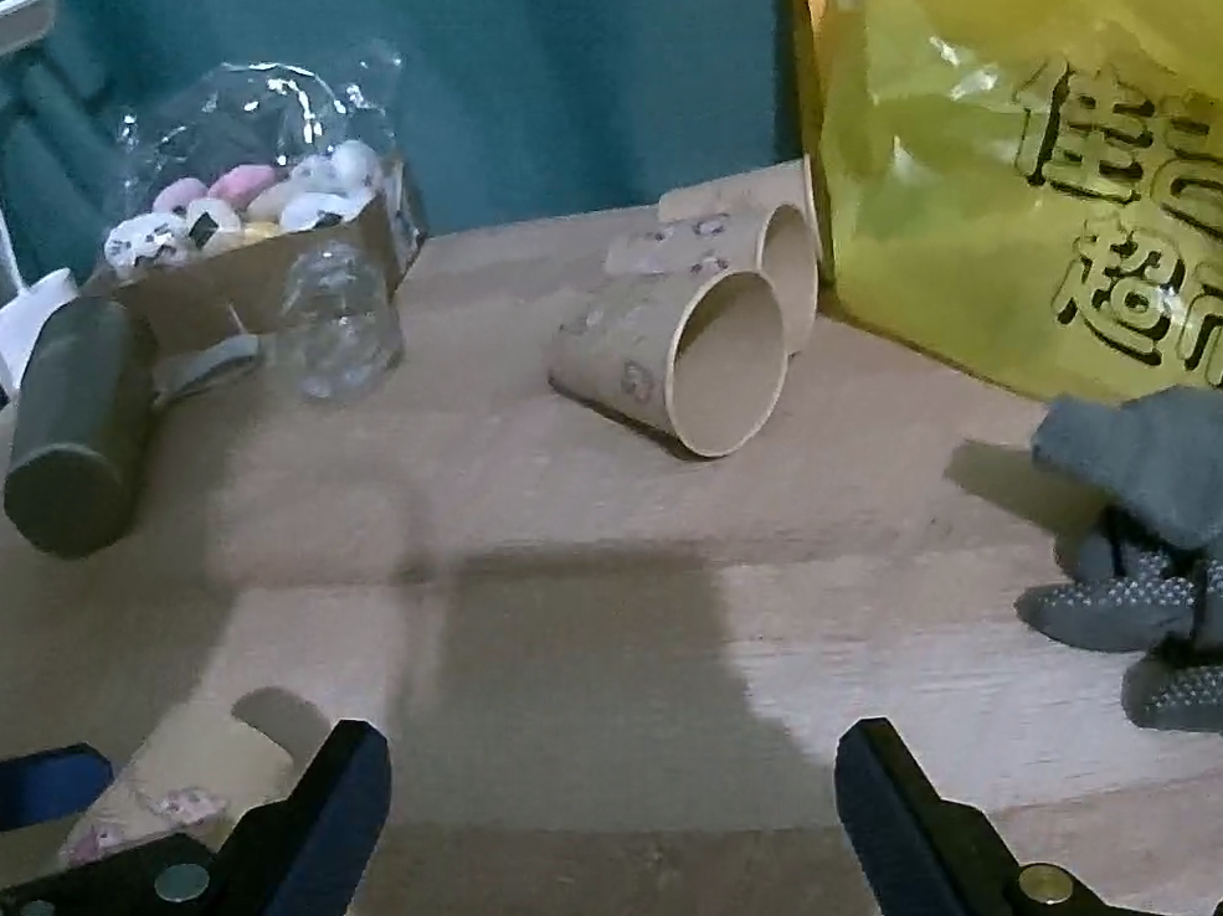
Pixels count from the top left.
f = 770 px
Measure the width of the paper cup at column 723, row 382 from the image. In metres, please.
0.082
depth from camera for the yellow bag
In metres, please.
0.228
